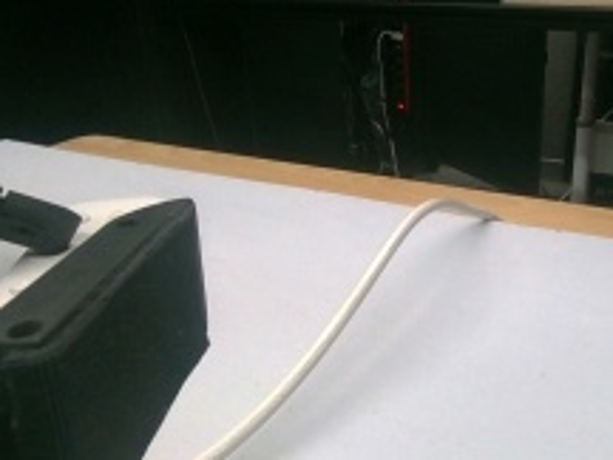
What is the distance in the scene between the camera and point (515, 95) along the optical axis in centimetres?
191.6

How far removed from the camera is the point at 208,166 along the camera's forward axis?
2.143 ft

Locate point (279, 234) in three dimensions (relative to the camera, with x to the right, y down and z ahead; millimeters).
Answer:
(-18, 3, 455)

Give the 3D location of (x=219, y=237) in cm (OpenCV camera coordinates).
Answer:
(-6.0, 0.4, 45.7)

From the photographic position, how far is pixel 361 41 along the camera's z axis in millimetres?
2042

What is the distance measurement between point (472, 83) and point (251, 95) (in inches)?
31.34

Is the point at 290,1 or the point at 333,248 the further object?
the point at 290,1

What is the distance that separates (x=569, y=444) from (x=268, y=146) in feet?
5.28

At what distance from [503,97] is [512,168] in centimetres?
24.1

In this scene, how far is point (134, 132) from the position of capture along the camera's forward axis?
156.4cm

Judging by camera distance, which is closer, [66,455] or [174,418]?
[66,455]

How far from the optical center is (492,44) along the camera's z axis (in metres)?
1.94

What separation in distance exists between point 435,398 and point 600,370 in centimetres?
8.3

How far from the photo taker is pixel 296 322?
1.149ft

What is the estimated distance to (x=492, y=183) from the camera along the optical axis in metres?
2.10

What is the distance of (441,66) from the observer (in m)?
2.15

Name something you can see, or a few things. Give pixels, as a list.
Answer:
- cable (313, 356)
